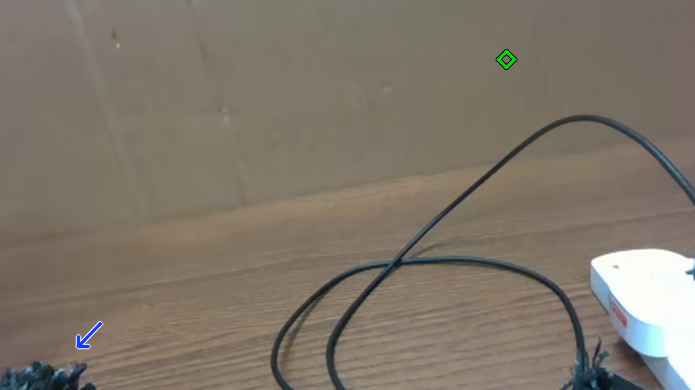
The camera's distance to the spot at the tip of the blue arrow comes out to 448 mm.
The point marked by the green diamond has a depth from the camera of 583 mm.
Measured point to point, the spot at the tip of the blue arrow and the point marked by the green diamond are 527 mm apart.
